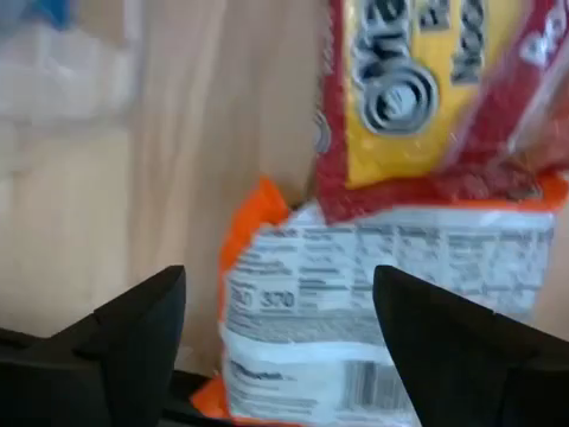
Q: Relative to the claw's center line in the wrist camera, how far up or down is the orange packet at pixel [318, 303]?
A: down 2.0 centimetres
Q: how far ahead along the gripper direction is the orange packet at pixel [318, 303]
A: 2.1 centimetres
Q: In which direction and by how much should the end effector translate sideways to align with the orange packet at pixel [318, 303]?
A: right 1.6 centimetres
